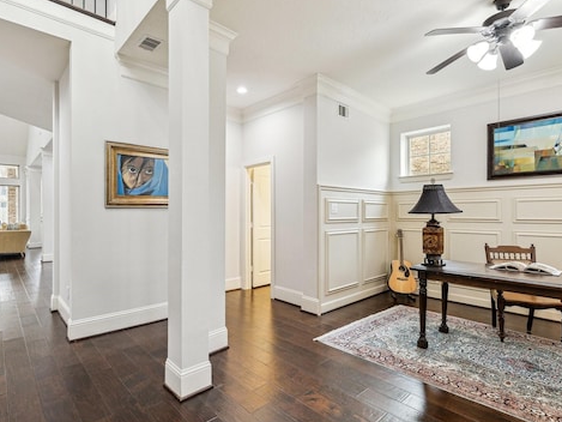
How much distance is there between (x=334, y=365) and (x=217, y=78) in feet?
8.76

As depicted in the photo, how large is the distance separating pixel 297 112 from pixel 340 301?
2612 mm

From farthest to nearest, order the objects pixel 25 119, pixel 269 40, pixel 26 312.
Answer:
pixel 25 119
pixel 26 312
pixel 269 40

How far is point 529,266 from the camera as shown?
105 inches

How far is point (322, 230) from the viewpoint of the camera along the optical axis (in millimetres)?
3870

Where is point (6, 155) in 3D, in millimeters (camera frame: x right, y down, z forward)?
(-9779, -1978, 10171)

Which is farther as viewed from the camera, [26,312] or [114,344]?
[26,312]

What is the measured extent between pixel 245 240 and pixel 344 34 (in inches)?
121

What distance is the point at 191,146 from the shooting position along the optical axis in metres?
2.01

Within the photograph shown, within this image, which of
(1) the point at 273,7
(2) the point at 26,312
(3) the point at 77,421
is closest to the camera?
(3) the point at 77,421

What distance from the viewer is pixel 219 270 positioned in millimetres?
2678

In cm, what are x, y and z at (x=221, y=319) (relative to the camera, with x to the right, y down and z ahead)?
(-57, 100, 277)

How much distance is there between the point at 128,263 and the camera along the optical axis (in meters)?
3.18

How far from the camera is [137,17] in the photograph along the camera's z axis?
2.64m

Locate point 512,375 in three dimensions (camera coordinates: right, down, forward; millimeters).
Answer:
(1748, 1255, 2416)

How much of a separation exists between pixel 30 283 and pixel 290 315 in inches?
184

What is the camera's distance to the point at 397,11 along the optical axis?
2.63 metres

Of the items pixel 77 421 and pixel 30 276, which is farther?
pixel 30 276

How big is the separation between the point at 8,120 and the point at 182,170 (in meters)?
10.9

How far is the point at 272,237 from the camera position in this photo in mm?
4416

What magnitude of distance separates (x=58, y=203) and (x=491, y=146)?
5.66 metres

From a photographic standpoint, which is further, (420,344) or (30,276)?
(30,276)

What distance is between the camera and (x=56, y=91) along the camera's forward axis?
3641 mm
